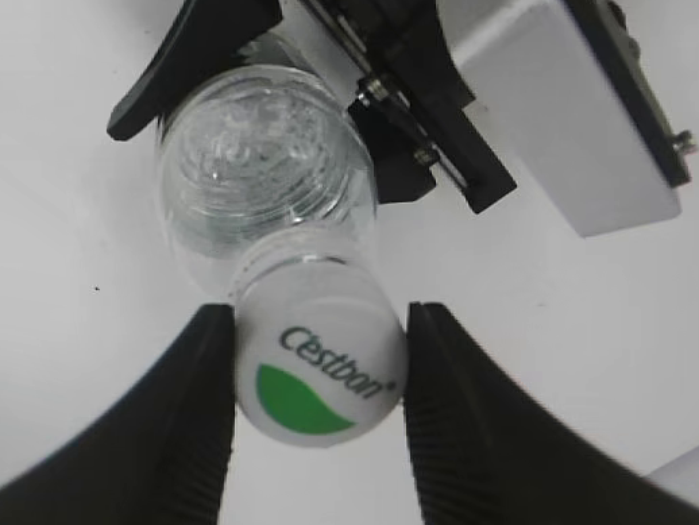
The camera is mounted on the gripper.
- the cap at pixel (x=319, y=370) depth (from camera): 12.1 centimetres.
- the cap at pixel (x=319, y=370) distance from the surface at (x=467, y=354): 3.2 centimetres.
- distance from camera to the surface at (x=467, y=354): 9.9 centimetres.
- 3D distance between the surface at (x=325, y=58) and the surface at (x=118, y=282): 14.3 centimetres.
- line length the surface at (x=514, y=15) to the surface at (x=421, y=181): 11.3 centimetres.
